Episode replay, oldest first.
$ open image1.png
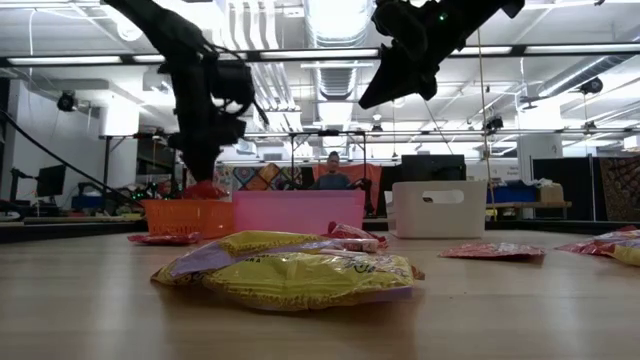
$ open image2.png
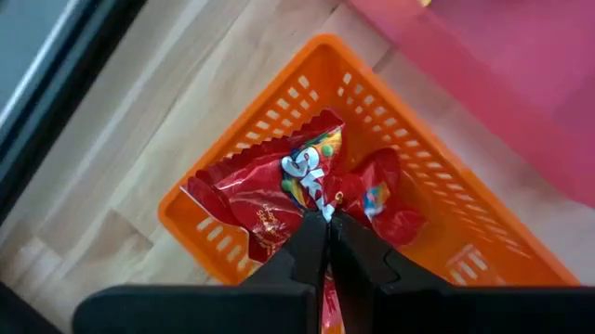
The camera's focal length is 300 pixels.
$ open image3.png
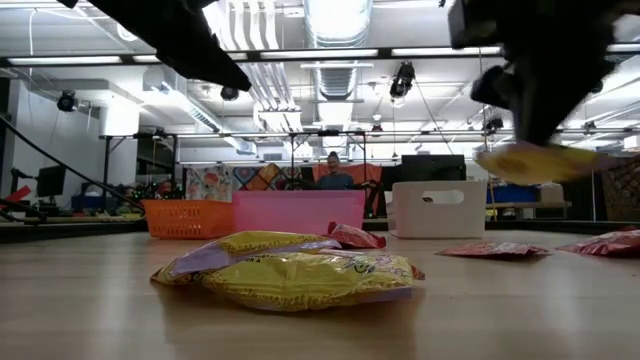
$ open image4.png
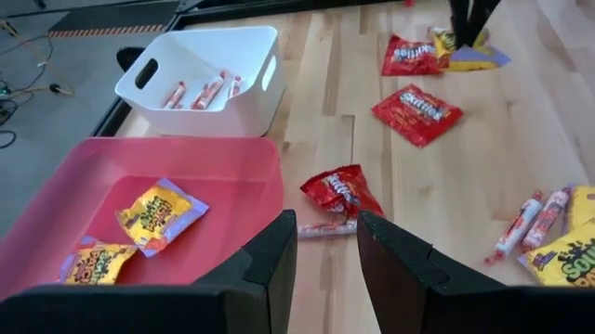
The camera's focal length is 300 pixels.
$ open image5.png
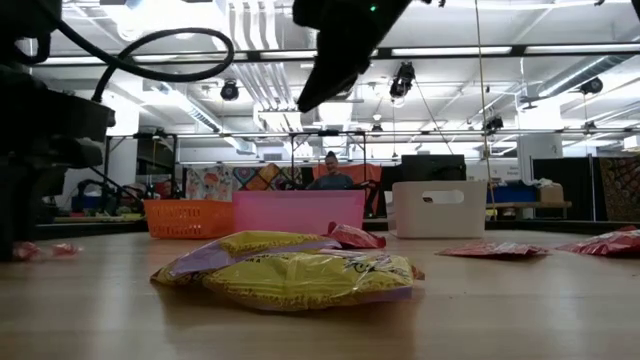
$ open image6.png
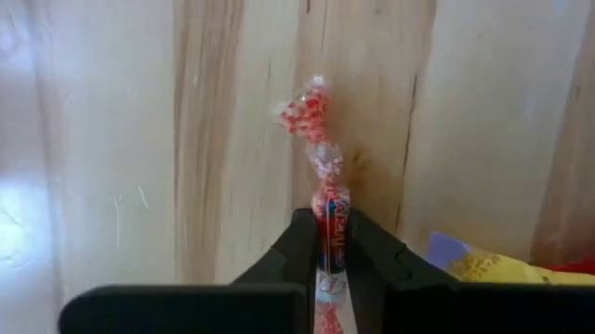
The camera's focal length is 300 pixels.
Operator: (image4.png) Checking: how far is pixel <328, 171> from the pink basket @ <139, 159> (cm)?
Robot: 22.9
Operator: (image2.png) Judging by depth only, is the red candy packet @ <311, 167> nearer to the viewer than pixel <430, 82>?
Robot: yes
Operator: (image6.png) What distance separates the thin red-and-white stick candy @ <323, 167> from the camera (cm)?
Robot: 9.9
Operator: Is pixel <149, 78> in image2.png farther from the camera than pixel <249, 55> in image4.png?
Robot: no
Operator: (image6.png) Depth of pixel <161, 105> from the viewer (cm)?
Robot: 10.6
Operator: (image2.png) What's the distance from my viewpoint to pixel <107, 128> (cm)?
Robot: 19.8
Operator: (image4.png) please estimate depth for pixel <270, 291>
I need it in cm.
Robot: 6.0
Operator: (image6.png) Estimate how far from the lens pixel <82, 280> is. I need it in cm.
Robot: 12.7
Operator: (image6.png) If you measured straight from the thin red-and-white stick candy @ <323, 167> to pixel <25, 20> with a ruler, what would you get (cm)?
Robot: 11.8
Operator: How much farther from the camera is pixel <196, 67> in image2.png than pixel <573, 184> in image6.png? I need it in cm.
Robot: 9.1
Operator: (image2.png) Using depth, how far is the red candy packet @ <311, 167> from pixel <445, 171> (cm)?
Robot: 6.5
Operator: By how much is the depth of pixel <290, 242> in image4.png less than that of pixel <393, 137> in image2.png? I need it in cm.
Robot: 6.5
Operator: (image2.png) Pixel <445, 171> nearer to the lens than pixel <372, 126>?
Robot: yes
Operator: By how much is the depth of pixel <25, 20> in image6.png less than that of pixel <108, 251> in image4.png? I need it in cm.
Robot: 21.4
